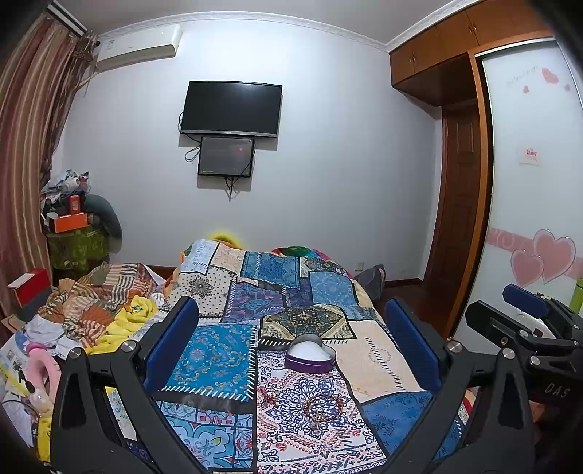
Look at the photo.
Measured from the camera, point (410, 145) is 186 centimetres away.
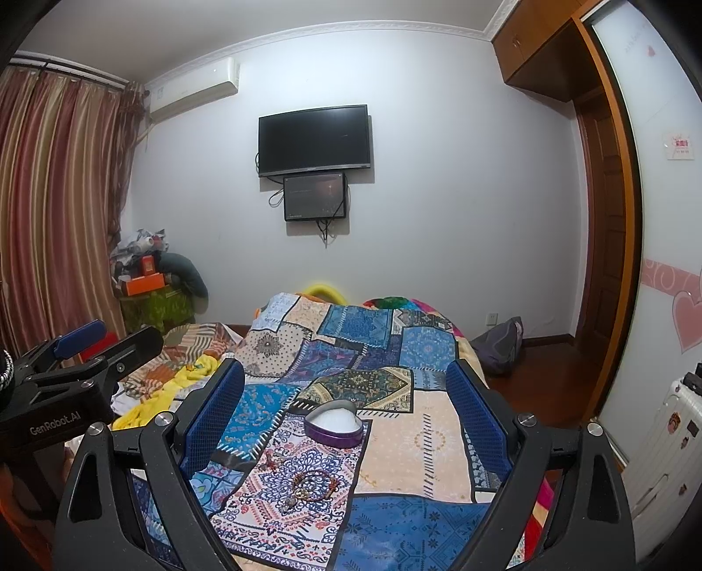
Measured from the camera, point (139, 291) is 139 centimetres away.
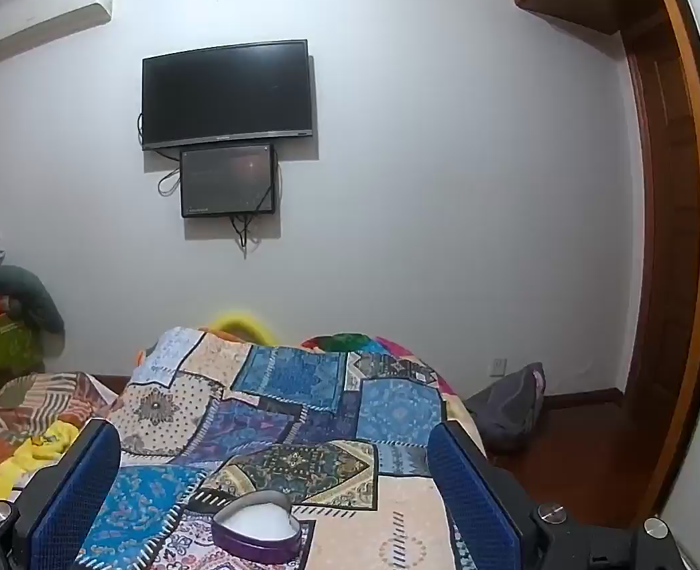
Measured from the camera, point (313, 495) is 49 centimetres away.
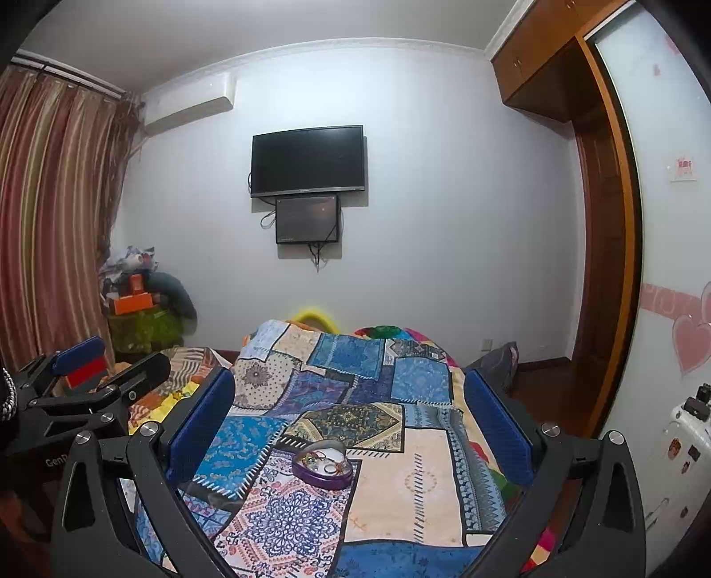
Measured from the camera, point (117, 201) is 166 centimetres away.
